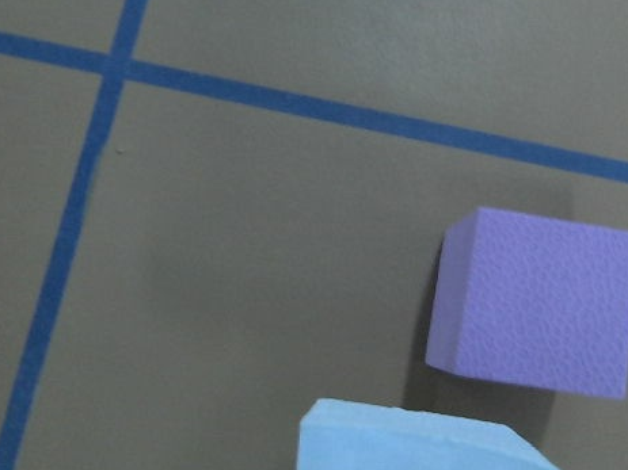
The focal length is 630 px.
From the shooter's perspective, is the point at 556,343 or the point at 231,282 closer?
the point at 556,343

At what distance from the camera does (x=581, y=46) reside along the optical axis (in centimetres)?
29.1

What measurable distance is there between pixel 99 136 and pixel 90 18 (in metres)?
0.06

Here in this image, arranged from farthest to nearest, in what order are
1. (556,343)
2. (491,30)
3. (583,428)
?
1. (491,30)
2. (583,428)
3. (556,343)

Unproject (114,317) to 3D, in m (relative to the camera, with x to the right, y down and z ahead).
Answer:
(-0.086, 0.036, 0.277)

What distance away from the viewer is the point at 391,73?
29.0 centimetres

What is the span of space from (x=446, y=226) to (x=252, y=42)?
0.12 m

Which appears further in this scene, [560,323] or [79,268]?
[79,268]

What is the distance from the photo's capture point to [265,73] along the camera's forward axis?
0.29m

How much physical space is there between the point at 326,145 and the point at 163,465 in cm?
15.6

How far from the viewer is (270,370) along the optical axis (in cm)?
27.4

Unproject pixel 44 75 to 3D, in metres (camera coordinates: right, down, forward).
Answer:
(-0.121, -0.072, 0.290)

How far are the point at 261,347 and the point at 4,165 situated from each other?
139 millimetres

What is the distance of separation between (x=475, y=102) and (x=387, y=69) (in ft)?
0.14

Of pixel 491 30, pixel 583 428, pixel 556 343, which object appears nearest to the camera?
pixel 556 343

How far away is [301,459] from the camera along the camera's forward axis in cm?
14.3

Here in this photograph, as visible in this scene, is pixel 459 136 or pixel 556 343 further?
pixel 459 136

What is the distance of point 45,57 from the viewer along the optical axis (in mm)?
291

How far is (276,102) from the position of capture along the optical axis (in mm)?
289

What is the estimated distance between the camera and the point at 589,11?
293mm

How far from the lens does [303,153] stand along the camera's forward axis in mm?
285

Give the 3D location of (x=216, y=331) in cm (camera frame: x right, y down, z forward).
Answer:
(-4.2, 4.2, 27.6)

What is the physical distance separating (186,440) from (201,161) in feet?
0.40
